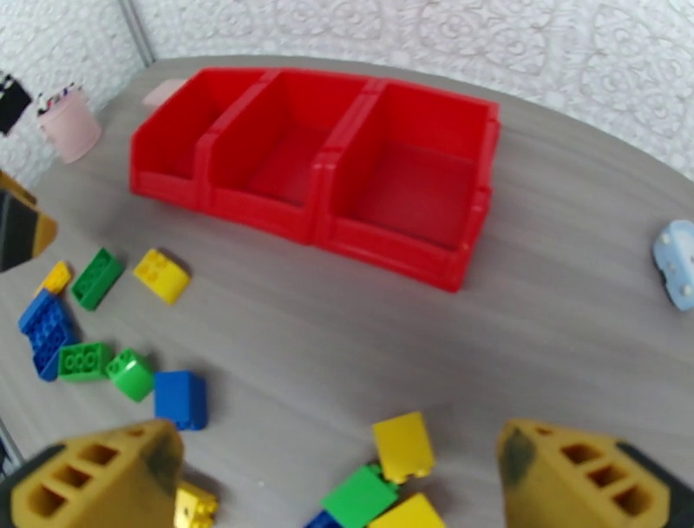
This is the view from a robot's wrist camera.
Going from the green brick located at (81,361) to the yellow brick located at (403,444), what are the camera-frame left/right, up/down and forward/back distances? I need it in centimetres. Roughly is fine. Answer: 29 centimetres to the right, 2 centimetres down and 6 centimetres back
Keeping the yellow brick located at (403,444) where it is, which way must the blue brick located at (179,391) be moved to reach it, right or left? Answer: right
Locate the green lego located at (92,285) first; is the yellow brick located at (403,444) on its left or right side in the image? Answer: right
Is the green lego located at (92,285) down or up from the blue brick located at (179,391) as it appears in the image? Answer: up
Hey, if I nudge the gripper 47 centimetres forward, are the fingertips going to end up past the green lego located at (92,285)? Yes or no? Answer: yes
